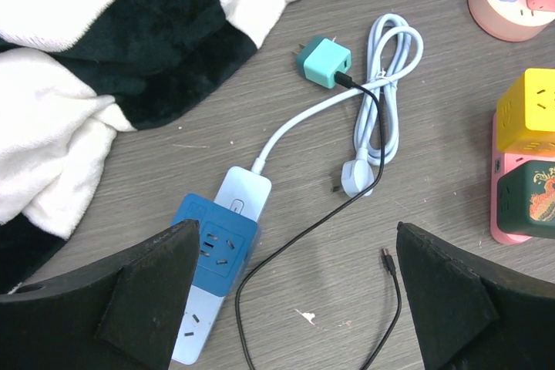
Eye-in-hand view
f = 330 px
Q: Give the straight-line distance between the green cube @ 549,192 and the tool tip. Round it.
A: The fingertips are 23 centimeters from the green cube @ 549,192.
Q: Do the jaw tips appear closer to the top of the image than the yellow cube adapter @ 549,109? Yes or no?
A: No.
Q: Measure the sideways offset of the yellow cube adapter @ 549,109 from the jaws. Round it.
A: Roughly 21 centimeters right for the yellow cube adapter @ 549,109.
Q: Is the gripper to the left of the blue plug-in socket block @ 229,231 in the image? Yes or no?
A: No
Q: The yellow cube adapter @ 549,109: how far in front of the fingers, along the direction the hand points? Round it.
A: 15 centimeters.
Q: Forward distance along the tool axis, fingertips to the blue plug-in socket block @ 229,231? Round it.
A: It's 5 centimeters.
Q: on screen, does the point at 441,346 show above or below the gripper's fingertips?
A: In the picture, the point at 441,346 is below the gripper's fingertips.
